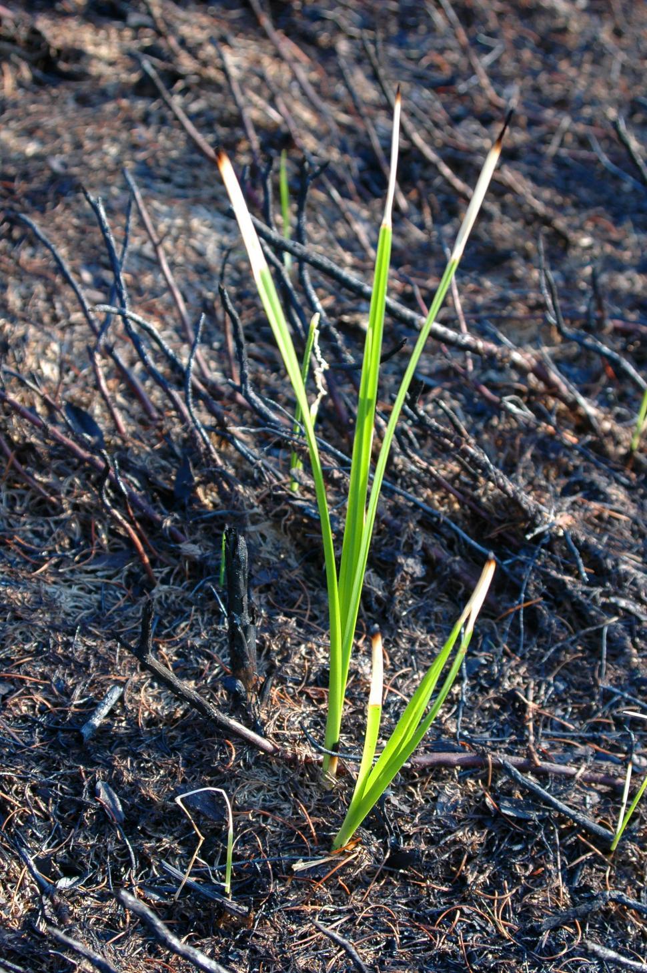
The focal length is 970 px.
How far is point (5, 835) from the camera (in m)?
0.347
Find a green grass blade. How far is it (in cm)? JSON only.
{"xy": [363, 431], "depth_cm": 30.8}
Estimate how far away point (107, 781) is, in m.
0.361
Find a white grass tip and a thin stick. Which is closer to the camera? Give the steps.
White grass tip: at (479, 191), depth ≈ 29.8 cm
Thin stick: at (515, 764), depth ≈ 38.5 cm
Comparison: 29.8 < 38.5
Answer: white grass tip
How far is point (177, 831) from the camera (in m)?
0.355
